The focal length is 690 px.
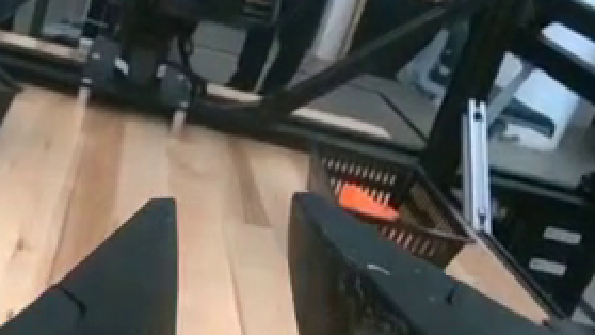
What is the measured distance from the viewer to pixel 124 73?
0.74m

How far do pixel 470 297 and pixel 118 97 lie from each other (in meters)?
0.69

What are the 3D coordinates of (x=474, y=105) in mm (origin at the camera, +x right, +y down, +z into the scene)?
(193, -71, 814)

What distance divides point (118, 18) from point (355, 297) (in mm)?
683

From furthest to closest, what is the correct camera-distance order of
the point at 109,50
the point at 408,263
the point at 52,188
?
1. the point at 109,50
2. the point at 52,188
3. the point at 408,263

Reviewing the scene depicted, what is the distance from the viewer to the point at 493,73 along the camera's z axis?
80.3 cm

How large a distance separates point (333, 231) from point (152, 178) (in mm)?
525

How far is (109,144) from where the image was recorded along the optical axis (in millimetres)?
639

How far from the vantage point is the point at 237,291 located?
48.7 cm

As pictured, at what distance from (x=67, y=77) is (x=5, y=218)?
304mm

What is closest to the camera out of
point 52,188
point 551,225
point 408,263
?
point 408,263

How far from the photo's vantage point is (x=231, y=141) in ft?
2.49

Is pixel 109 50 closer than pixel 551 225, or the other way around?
pixel 109 50

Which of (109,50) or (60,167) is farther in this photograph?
(109,50)

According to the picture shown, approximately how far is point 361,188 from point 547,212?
27.5 cm

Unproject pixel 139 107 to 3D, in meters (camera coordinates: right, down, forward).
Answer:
(-0.175, -0.066, 0.747)

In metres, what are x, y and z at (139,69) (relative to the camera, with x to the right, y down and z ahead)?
(-0.173, -0.107, 0.733)

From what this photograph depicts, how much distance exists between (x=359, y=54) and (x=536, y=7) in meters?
0.21

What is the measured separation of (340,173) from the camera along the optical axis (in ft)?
2.49

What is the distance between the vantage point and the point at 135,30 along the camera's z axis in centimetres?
72.0

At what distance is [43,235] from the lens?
1.505 ft

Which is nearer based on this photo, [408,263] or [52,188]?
[408,263]

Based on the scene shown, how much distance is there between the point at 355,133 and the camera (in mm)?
859
